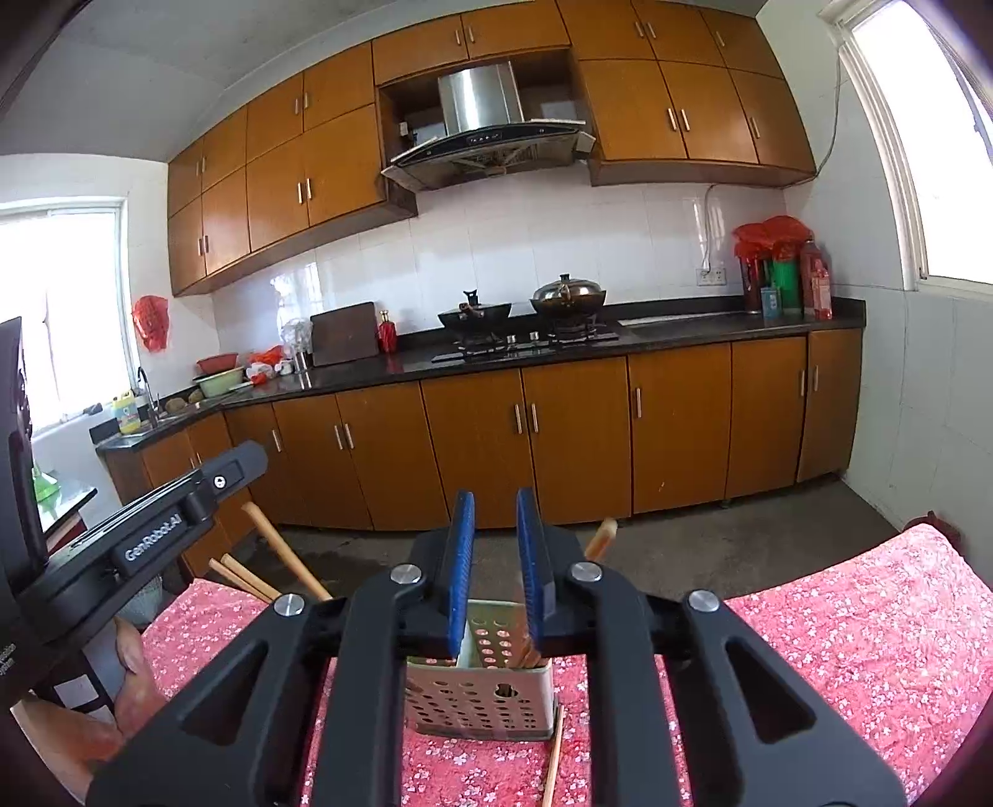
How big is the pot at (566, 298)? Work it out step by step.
Real size ~ 30.3 cm
Edges: (531, 299), (605, 292)
Size in the image = sqrt((605 - 531)**2 + (299 - 292)**2) = 74 px
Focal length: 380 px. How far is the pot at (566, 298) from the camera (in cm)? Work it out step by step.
Depth = focal length * real size / size in the image = 380 * 30.3 / 74 = 155.6 cm
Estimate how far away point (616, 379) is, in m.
1.315
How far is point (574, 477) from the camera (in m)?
1.445
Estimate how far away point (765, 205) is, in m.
1.488
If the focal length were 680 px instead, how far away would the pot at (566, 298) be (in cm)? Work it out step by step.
Depth = focal length * real size / size in the image = 680 * 30.3 / 74 = 278.4 cm
